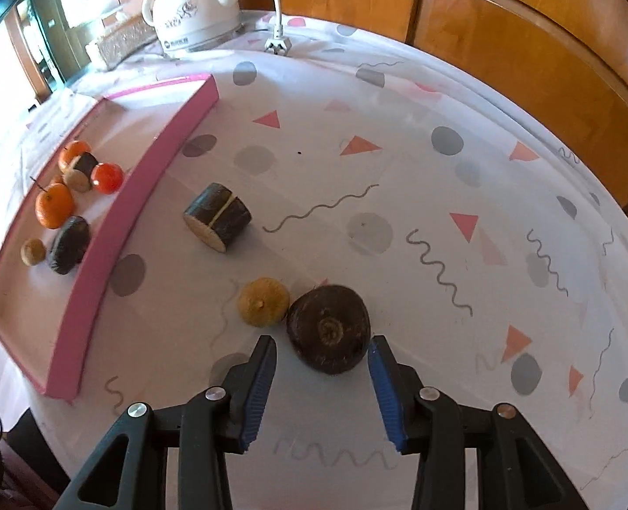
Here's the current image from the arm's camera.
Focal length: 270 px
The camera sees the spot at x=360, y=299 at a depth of 13 centimetres.
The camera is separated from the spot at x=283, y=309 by 13 centimetres.
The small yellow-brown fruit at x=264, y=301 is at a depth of 13 centimetres.
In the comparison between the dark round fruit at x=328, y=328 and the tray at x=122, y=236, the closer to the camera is the dark round fruit.
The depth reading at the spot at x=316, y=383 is 13 centimetres.
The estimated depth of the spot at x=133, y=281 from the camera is 15 centimetres.
